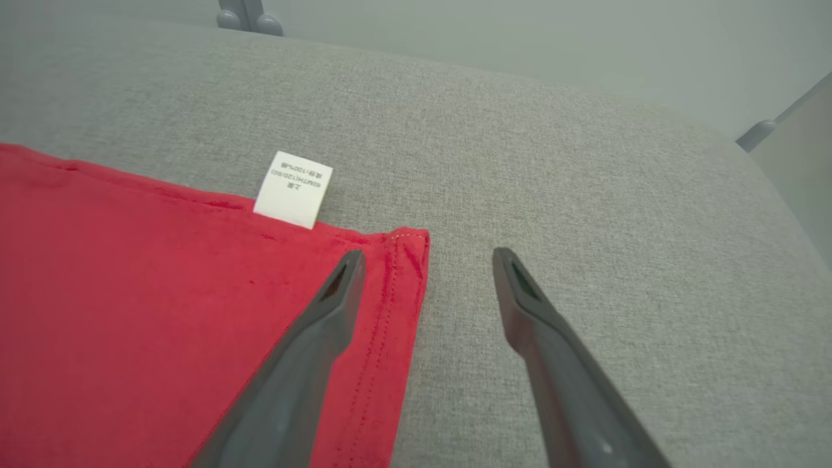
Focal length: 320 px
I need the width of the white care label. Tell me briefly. I'd put it at 2.6cm.
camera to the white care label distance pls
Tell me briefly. It's about 14.3cm away.
